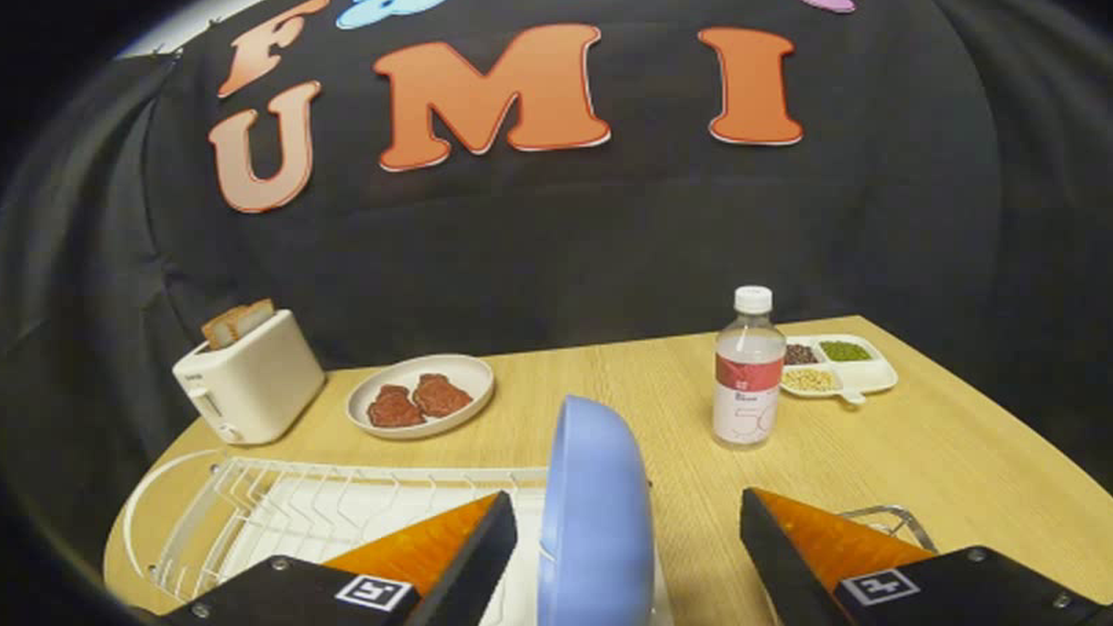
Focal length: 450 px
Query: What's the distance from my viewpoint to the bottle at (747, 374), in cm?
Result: ~36.4 cm
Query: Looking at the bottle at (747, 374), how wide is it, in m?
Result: ~0.058 m
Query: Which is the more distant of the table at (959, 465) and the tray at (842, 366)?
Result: The tray
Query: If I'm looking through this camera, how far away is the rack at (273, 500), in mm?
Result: ~348 mm
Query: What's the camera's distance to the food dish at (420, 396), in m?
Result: ~0.536 m
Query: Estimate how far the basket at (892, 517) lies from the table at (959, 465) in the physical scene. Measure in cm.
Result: ~12.3 cm
